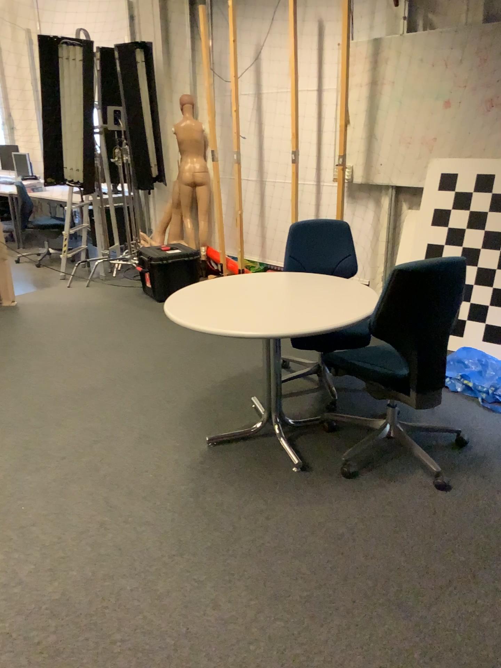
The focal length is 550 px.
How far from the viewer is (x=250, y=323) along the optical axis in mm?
2213

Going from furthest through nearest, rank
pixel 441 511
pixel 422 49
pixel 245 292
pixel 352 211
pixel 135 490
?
pixel 352 211, pixel 422 49, pixel 245 292, pixel 135 490, pixel 441 511

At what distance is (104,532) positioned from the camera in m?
2.15

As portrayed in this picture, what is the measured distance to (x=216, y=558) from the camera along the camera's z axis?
79.0 inches

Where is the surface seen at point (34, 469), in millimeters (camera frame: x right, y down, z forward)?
(-992, 658, 2553)

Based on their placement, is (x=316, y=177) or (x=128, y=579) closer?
(x=128, y=579)

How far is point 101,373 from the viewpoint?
3541 mm

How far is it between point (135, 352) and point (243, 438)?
4.51 feet

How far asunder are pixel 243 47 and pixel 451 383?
3.40m

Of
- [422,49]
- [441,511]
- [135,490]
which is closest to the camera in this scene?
[441,511]

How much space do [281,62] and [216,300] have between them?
116 inches

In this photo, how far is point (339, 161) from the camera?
4219 millimetres

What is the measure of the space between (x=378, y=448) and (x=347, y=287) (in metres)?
0.78

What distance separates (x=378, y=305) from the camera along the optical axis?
2326 millimetres

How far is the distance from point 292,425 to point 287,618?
125cm

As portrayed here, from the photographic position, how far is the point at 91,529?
216cm

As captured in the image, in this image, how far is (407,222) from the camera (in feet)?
13.3

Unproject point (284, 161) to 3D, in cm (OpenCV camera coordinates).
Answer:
(31, -144, 484)

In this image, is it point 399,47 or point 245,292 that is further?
point 399,47

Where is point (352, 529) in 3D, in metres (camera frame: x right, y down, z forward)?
(0.40, 0.78, 2.13)

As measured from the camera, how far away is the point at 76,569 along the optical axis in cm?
197

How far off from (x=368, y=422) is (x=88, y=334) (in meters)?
2.30

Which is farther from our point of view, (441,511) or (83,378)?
(83,378)
